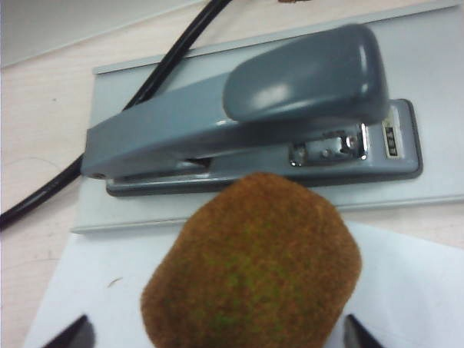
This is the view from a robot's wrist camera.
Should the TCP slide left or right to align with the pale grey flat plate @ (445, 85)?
right
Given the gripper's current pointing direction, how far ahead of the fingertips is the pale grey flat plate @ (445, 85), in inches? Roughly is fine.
3 in
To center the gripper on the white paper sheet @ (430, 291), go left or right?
right
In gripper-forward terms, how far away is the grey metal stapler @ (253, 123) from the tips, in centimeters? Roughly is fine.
4 cm
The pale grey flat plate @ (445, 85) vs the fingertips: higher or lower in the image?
higher
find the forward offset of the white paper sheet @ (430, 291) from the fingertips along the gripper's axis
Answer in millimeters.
26 mm
